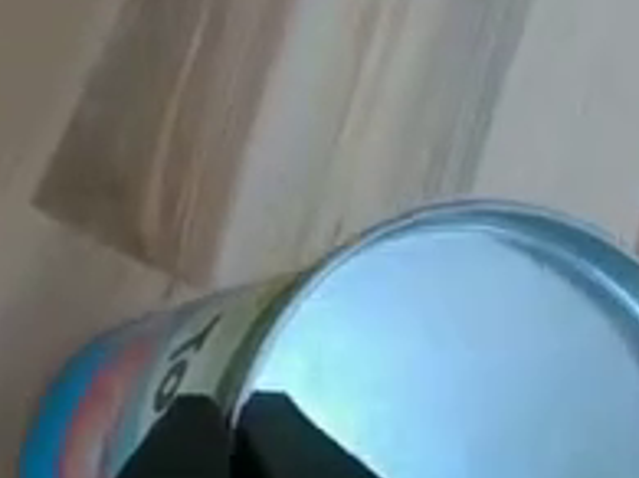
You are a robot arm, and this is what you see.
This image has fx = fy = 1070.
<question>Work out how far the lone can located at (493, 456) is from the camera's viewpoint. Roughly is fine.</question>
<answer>Around 135mm</answer>
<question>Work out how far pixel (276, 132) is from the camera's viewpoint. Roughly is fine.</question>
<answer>Around 230mm</answer>
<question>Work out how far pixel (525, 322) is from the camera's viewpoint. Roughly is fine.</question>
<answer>Around 141mm</answer>
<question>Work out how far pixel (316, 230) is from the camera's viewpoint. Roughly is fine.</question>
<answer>Around 229mm</answer>
